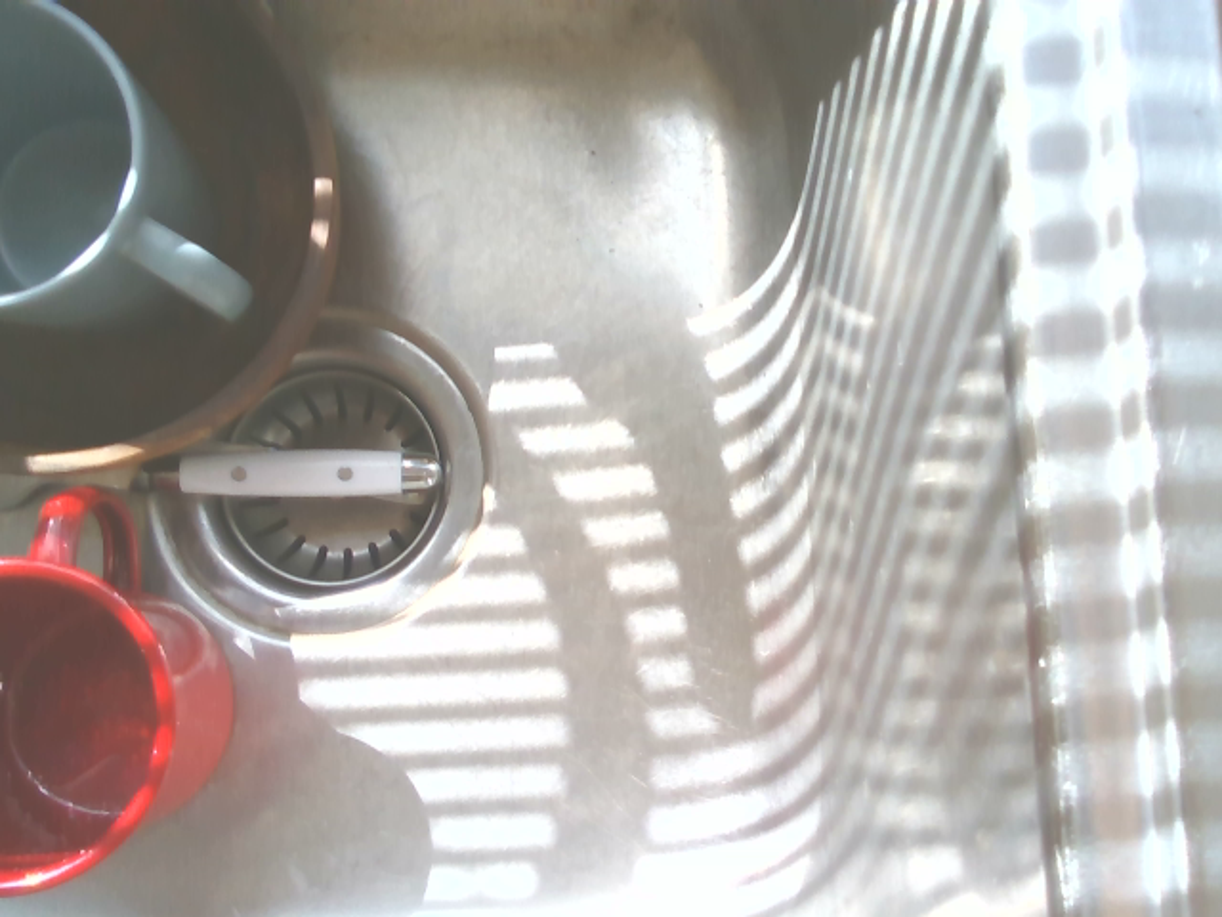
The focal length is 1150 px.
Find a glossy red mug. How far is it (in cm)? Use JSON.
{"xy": [191, 707], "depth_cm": 33.9}
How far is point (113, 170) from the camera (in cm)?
38.2
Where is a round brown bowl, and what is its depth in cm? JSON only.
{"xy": [214, 363], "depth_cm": 37.3}
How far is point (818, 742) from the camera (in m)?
0.387
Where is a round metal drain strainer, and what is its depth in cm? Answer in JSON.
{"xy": [337, 554], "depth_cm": 42.3}
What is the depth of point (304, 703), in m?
0.391
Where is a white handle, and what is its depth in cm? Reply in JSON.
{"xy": [289, 474], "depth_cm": 39.4}
